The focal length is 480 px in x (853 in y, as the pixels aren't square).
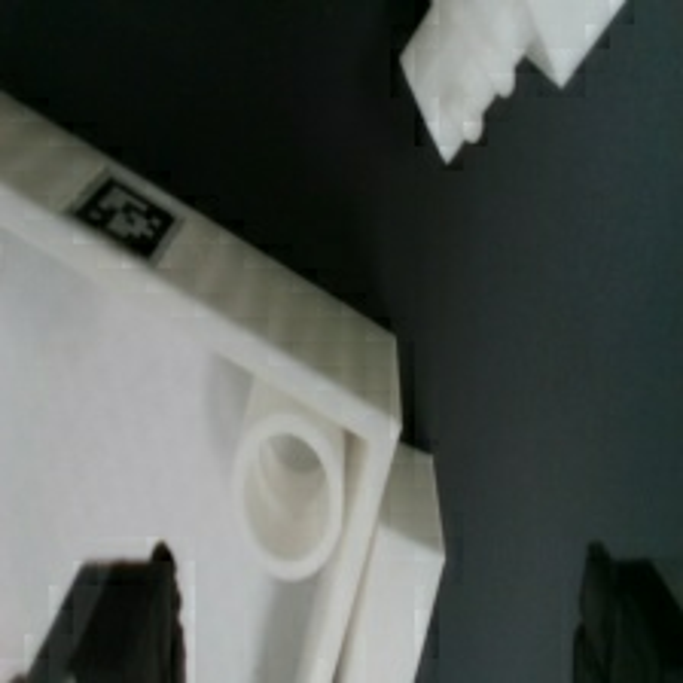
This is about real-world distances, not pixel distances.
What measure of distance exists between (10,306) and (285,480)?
0.320 feet

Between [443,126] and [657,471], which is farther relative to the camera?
[657,471]

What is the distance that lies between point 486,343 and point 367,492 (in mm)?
53

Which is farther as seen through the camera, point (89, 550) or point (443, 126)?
point (89, 550)

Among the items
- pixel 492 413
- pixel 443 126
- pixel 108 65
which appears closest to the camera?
pixel 443 126

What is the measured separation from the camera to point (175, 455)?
0.571 feet

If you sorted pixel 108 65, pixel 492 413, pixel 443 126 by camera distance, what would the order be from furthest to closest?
pixel 492 413 > pixel 108 65 > pixel 443 126

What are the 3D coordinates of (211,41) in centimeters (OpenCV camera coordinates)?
(-3.9, -4.8, 14.0)

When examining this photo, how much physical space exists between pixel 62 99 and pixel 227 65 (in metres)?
0.051

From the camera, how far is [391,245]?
0.501 ft

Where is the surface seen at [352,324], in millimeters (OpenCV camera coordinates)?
(2, -2, 152)

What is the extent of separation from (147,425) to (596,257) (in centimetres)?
15.3

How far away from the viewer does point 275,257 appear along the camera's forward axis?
0.155 m

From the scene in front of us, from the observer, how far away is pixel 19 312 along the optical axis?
162 millimetres

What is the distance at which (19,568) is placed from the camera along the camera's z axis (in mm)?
189

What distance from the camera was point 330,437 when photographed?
13.5 centimetres

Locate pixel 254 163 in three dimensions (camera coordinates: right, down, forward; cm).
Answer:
(-2.8, -3.0, 14.8)

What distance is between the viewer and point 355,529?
0.457ft

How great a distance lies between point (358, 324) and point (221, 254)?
4.4 cm

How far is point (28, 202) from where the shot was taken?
120 millimetres

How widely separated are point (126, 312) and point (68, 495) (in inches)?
2.04

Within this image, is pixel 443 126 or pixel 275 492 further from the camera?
pixel 275 492

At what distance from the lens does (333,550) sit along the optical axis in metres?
0.149
